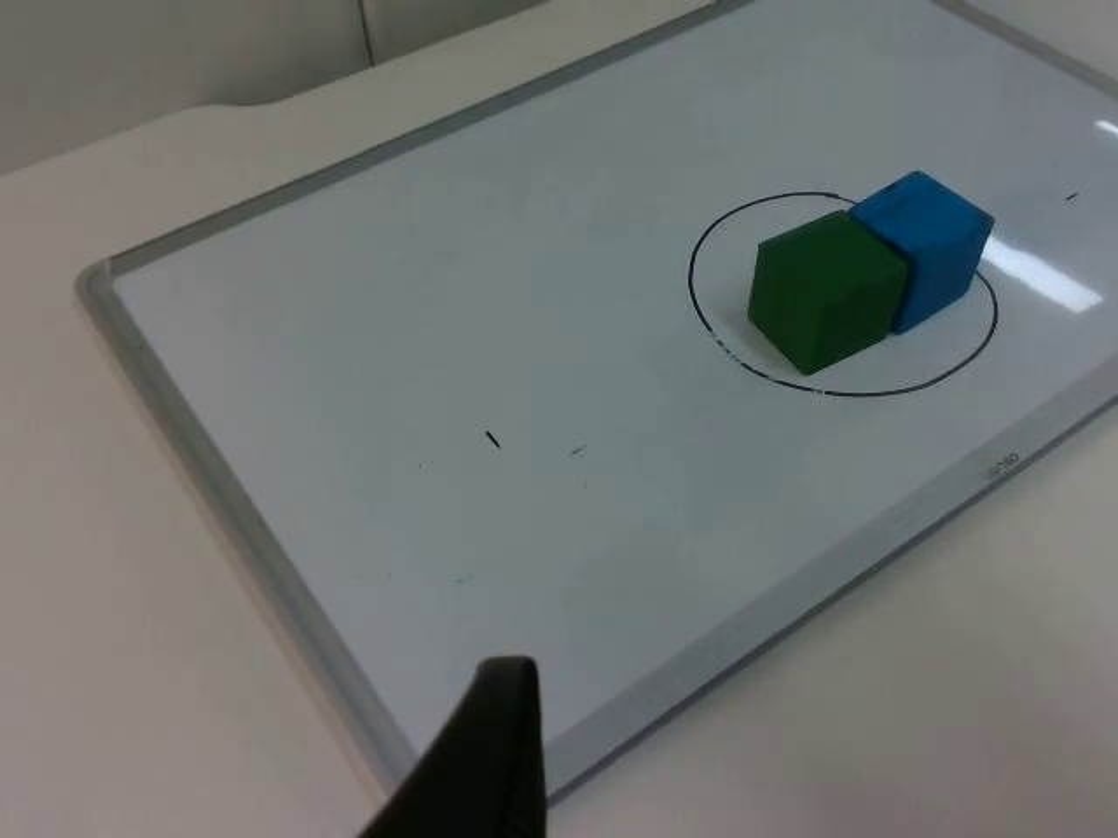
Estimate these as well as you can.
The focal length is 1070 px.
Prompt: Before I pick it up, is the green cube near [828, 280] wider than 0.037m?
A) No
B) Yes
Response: B)

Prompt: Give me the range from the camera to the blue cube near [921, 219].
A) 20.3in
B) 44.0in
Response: A)

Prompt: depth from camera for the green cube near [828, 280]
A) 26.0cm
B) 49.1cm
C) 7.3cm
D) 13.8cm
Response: B)

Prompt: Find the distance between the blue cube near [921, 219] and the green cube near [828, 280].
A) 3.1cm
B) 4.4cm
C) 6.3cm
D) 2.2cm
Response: C)

